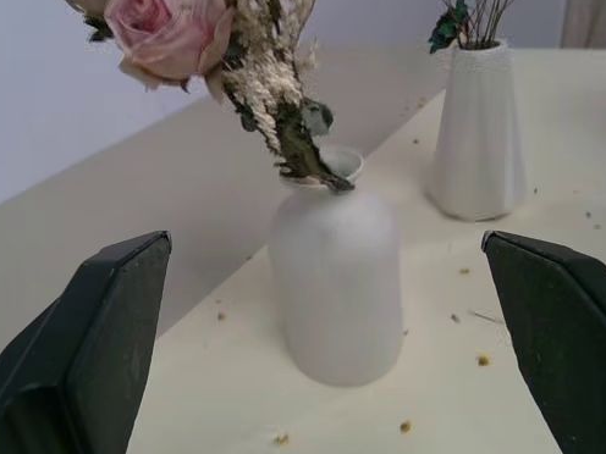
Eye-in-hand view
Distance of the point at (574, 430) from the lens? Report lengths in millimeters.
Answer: It's about 77 mm away.
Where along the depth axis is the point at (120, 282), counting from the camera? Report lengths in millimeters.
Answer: 75 mm.
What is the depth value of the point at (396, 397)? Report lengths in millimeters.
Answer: 302 mm or so.
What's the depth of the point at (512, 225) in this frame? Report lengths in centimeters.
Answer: It's 41.7 cm away.
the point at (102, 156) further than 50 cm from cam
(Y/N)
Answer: Y
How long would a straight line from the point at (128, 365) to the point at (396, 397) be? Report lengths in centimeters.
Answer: Roughly 25.5 cm.
